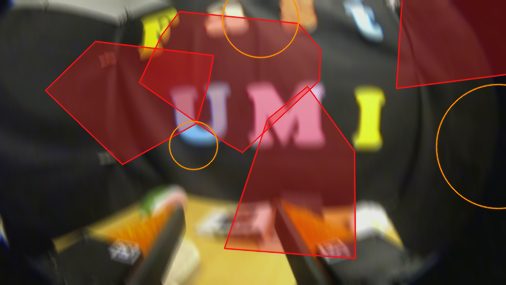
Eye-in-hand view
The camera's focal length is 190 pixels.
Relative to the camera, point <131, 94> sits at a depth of 97 centimeters.
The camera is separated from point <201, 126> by 94 centimeters.
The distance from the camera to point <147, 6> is 88 centimeters.
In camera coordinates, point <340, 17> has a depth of 69 centimeters.
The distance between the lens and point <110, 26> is 88 centimeters.
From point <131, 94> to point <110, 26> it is 81 centimeters.
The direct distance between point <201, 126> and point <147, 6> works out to 124 centimeters.
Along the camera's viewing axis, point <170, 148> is 98 centimeters out.
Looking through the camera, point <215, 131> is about 93 centimeters away.
